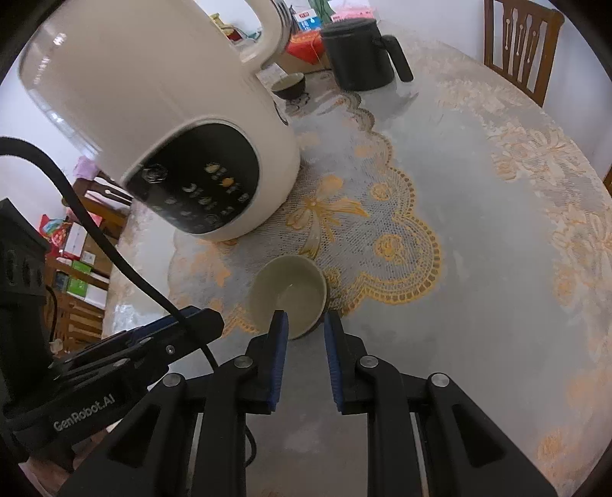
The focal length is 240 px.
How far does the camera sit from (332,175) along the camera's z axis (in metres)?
0.222

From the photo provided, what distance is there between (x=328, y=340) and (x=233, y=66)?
18.4cm

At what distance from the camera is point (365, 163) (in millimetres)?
212

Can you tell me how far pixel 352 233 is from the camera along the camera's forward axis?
7.40 inches

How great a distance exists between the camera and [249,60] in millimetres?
127

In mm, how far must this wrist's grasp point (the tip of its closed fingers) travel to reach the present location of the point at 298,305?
39

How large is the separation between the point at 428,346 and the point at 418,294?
3.7cm

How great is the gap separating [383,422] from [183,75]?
188 mm

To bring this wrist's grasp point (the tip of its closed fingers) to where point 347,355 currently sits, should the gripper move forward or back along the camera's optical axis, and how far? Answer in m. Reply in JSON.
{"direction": "back", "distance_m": 0.048}

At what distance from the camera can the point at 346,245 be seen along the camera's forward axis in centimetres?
18.6

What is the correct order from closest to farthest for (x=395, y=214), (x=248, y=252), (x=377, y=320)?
1. (x=377, y=320)
2. (x=395, y=214)
3. (x=248, y=252)

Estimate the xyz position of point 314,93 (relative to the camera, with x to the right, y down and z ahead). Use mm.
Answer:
(13, -260, 310)

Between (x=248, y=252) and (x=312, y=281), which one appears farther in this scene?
(x=248, y=252)

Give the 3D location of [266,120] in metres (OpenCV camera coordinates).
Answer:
(-0.031, -0.108, 0.162)

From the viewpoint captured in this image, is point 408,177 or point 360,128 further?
point 360,128

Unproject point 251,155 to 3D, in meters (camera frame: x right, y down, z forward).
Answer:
(-0.041, -0.075, 0.160)

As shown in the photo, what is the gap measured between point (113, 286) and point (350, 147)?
0.483 m

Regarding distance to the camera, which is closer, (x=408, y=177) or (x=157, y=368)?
(x=157, y=368)

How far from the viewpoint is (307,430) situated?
138 mm

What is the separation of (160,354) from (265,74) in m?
0.621

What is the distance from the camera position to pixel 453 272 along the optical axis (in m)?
0.144

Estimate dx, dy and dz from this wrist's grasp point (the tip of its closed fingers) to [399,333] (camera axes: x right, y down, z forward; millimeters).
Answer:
(62, 15, 15)

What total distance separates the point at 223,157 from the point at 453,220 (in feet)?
0.581

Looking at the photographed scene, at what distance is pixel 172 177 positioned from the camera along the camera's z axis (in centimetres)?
13.7

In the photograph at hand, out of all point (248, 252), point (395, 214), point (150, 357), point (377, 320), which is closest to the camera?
point (150, 357)

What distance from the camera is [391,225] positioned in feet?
0.582

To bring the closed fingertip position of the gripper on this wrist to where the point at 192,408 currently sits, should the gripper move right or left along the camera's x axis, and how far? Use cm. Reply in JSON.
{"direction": "left", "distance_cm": 4.0}
